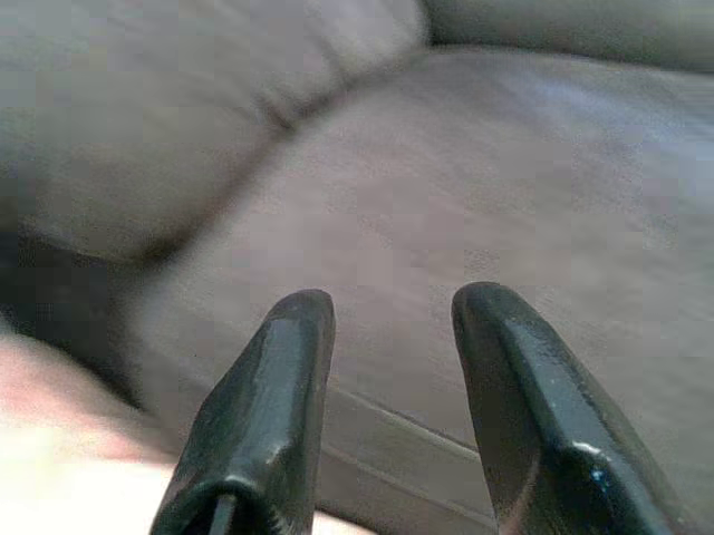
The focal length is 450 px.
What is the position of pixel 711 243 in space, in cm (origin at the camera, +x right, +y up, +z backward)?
(20.4, 0.9, -26.0)

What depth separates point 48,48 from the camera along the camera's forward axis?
170mm

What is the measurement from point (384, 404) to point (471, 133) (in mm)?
225

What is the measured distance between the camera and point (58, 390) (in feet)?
1.012

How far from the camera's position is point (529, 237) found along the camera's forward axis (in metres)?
0.256

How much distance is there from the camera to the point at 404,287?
233 mm

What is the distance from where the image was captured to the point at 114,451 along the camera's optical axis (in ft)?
0.964

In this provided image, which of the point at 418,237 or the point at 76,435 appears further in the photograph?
the point at 76,435

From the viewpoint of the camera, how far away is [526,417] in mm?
61

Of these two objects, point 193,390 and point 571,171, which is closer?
point 193,390

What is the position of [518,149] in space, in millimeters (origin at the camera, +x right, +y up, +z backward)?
(117, 80, -329)

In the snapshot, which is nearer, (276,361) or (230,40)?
(276,361)

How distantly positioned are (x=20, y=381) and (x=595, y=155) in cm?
43.5

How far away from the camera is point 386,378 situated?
213mm

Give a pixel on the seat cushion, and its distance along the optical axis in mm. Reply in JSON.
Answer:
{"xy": [469, 177], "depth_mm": 297}

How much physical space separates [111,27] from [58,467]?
256 millimetres

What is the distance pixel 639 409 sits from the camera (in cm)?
19.9

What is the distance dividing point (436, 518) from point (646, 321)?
0.140 m
